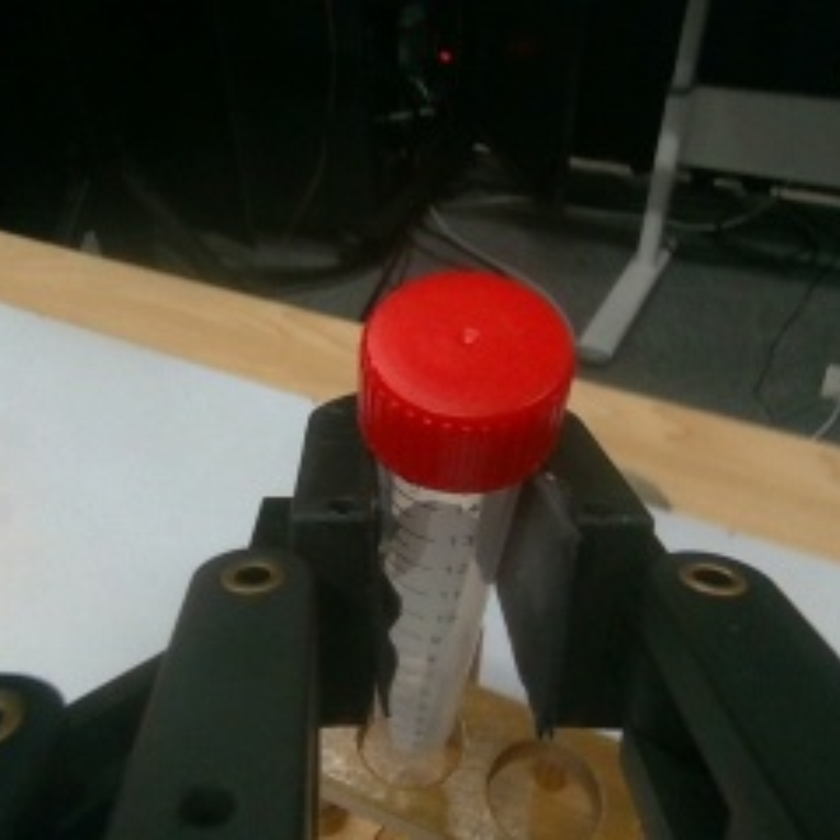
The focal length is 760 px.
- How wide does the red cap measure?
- 20mm
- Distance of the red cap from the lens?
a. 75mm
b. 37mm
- a
